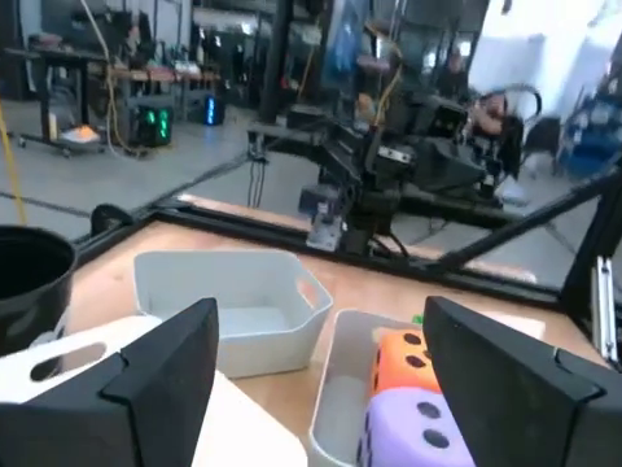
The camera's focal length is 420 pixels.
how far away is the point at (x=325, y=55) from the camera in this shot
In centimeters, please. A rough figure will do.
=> 118 centimeters.
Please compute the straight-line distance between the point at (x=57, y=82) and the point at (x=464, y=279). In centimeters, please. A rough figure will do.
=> 485 centimeters.
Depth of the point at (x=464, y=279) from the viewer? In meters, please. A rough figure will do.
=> 0.74 meters.
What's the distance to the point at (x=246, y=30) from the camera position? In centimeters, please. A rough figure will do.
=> 473 centimeters.
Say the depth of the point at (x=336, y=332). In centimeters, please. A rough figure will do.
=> 44 centimeters.
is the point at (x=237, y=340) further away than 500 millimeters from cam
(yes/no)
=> No.
